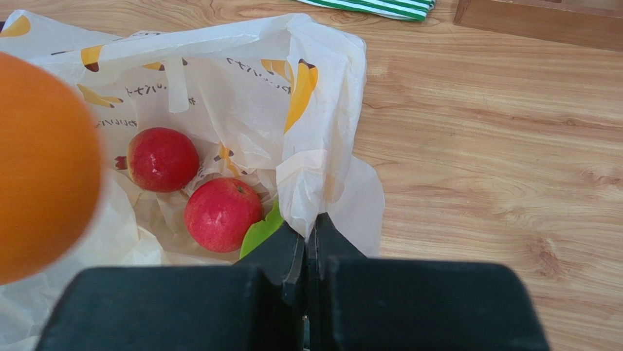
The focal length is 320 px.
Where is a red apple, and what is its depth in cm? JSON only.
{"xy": [224, 206], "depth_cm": 31.0}
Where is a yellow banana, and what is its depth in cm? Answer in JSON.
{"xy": [308, 69], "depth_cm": 13.4}
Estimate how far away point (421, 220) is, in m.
0.342
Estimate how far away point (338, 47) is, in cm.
14.1
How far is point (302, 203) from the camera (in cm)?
10.6
